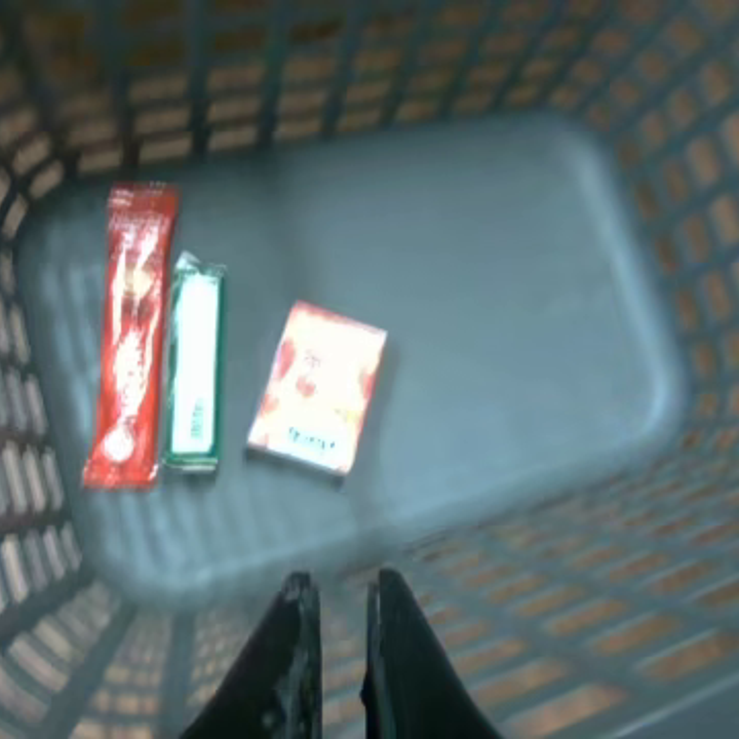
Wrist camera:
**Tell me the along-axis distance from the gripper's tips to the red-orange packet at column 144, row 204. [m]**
0.256 metres or so.

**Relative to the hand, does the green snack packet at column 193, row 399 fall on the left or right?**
Should be left.

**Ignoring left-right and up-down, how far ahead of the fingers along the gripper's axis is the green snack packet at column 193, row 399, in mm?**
About 203 millimetres, forward only.

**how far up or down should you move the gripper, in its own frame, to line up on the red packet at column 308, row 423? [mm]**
You'd move 88 millimetres down.

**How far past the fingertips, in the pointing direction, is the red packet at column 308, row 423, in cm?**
I'd say 20.0 centimetres.

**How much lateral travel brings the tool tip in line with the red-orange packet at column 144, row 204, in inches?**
3.9 inches to the left, roughly.

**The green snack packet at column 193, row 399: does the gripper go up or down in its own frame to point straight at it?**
You'd move down.

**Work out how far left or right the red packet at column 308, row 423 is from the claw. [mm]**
Estimate: 18 millimetres to the left.

